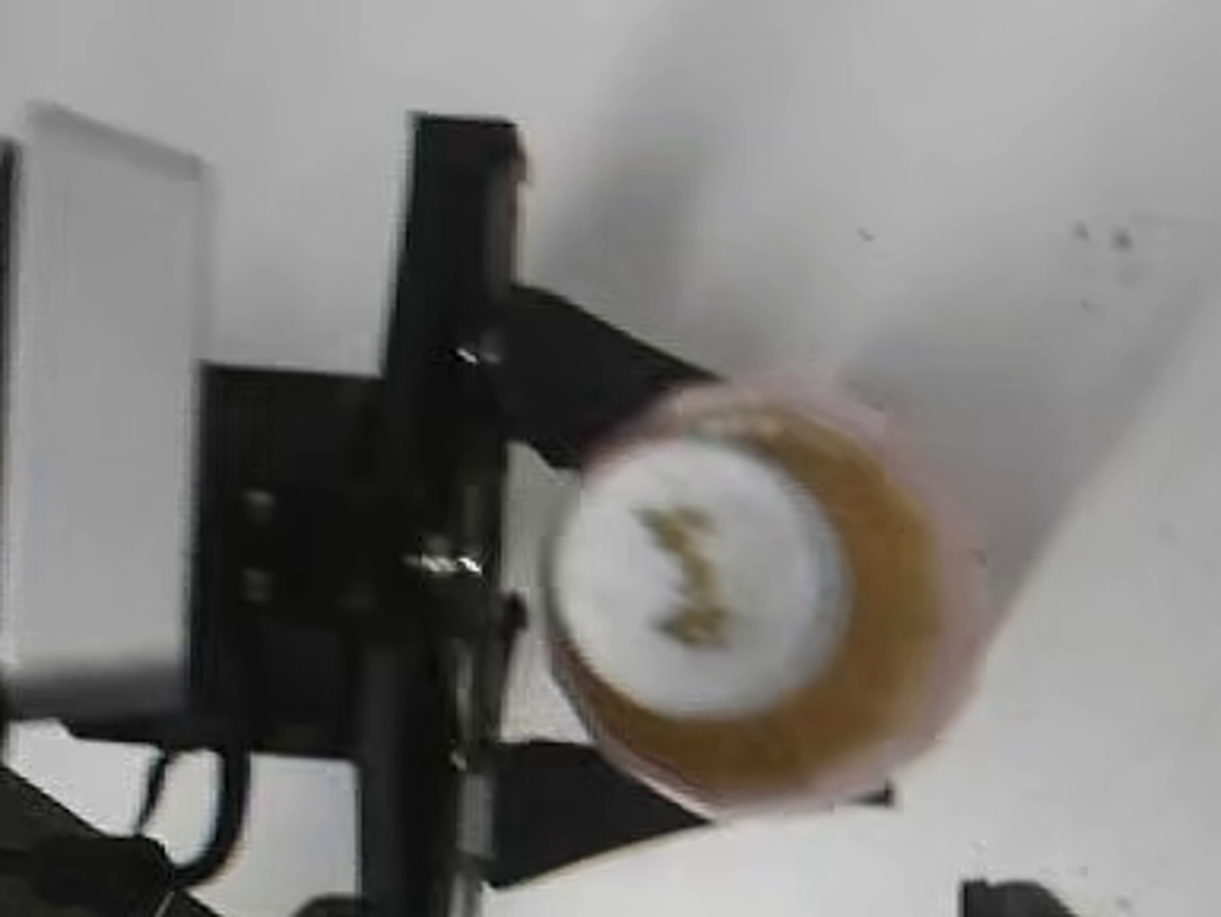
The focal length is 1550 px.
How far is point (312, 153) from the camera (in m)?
0.40
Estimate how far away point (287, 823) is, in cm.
41.0
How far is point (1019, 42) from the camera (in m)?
0.37
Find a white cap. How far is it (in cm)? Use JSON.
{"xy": [699, 588], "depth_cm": 16.2}
